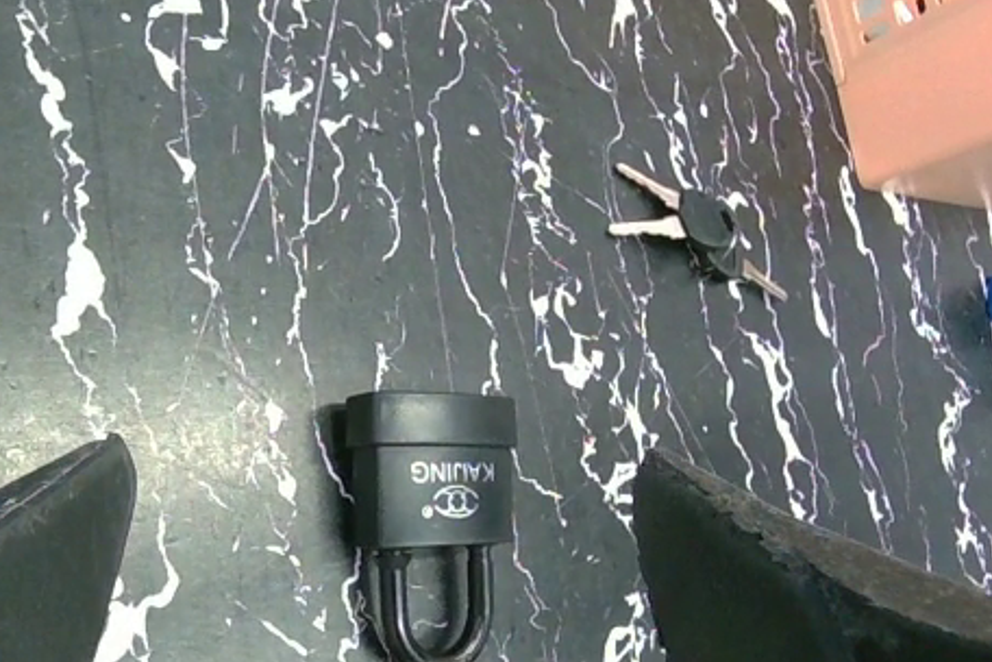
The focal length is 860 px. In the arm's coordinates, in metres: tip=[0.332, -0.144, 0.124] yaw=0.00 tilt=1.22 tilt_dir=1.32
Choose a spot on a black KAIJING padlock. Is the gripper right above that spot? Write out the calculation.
Black KAIJING padlock: at (429, 451)
Spot straight below the gripper: (164, 515)
Gap right in the image ≈ 0.072 m
Gap up in the image ≈ 0.021 m
Image right, in the arm's axes = (cos(yaw), sin(yaw)) = (cos(0.00), sin(0.00)) = (1.000, 0.000)
Image up, in the arm's axes = (-sin(yaw), cos(yaw)) = (0.000, 1.000)
Move = gap right * image right + gap up * image up = 0.072 * (1.000, 0.000) + 0.021 * (0.000, 1.000) = (0.072, 0.021) m
Target = tip + move = (0.332, -0.144) + (0.072, 0.021) = (0.404, -0.123) m
Length of the move = sqrt(0.072^2 + 0.021^2) = 0.075 m
Lined up (within 0.02 m)? 0.075 >= 0.02, so no
